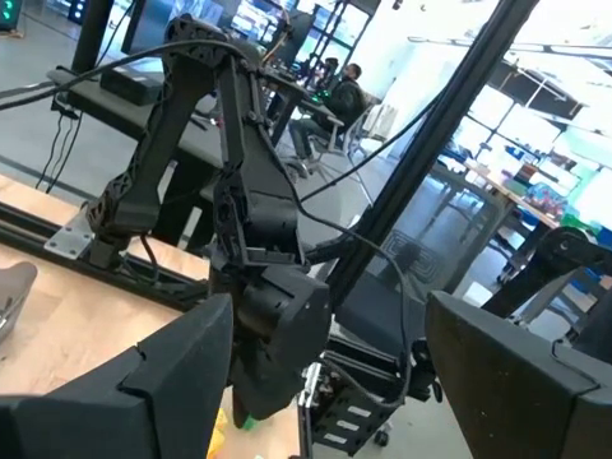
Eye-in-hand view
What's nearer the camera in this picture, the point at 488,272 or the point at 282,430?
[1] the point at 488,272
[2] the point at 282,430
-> 2
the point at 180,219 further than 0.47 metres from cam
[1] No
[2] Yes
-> 2
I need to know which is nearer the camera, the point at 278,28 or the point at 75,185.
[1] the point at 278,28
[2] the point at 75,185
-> 2
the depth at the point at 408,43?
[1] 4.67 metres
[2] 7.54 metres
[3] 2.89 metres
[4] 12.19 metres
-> 1
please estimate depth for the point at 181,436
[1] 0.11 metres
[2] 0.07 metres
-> 2
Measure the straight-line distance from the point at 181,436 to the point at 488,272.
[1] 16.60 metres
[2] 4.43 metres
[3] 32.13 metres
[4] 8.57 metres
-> 2
